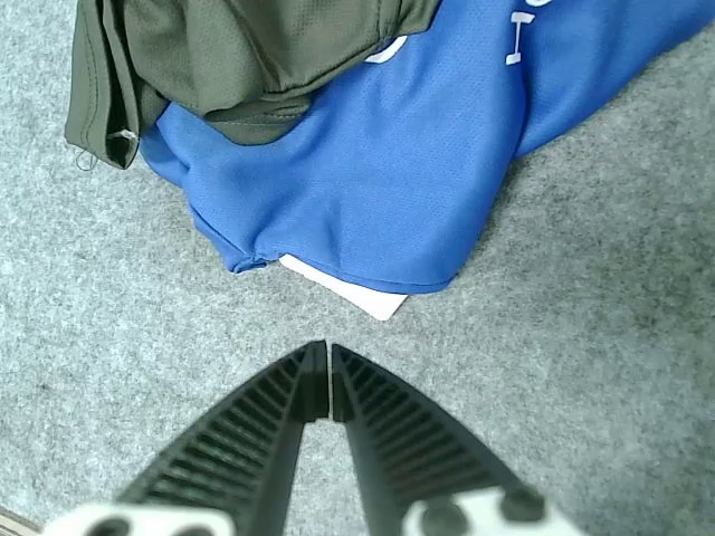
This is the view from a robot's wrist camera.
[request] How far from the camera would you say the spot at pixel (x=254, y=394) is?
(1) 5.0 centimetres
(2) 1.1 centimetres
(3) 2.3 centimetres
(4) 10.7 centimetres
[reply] (4)
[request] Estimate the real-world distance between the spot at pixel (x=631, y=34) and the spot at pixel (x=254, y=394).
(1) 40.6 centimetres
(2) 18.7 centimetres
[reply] (2)
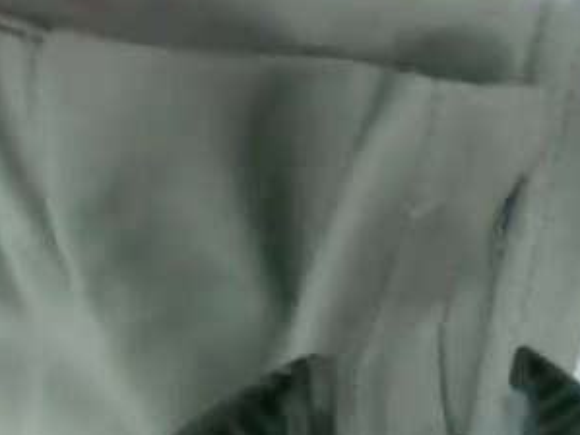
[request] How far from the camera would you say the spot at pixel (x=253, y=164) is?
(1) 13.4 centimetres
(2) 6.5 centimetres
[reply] (1)
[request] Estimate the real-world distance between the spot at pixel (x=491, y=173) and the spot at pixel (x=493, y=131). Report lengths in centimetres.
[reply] 0.7 centimetres
